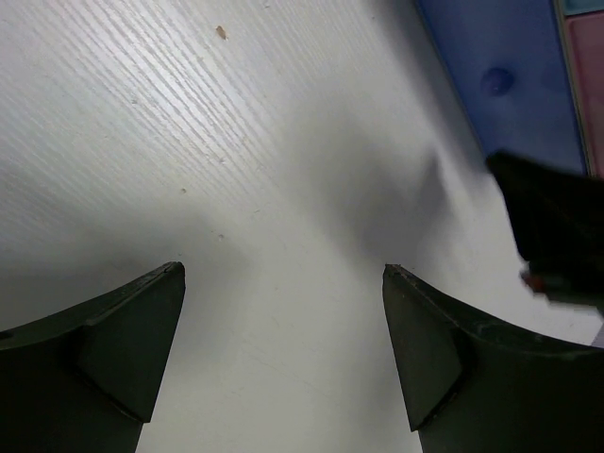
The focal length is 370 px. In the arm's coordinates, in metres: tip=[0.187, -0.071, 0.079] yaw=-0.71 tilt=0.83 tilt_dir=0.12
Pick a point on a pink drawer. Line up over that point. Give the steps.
Pink drawer: pixel (583, 28)
Going straight down, the gripper lands at: (210, 229)
Offset right in the picture: about 0.162 m
Offset up in the picture: about 0.101 m
Picture right, in the arm's axes = (cos(yaw), sin(yaw)) = (cos(-0.71), sin(-0.71)) = (0.758, -0.652)
Picture up, in the arm's axes = (-sin(yaw), cos(yaw)) = (0.652, 0.758)
Move = offset right * picture right + offset up * picture up = 0.162 * (0.758, -0.652) + 0.101 * (0.652, 0.758) = (0.189, -0.029) m
Goal = tip + move = (0.187, -0.071) + (0.189, -0.029) = (0.376, -0.100) m
Distance to move = sqrt(0.189^2 + (-0.029)^2) = 0.191 m
Lined up before moving (within 0.02 m)? 0.191 >= 0.02, so no
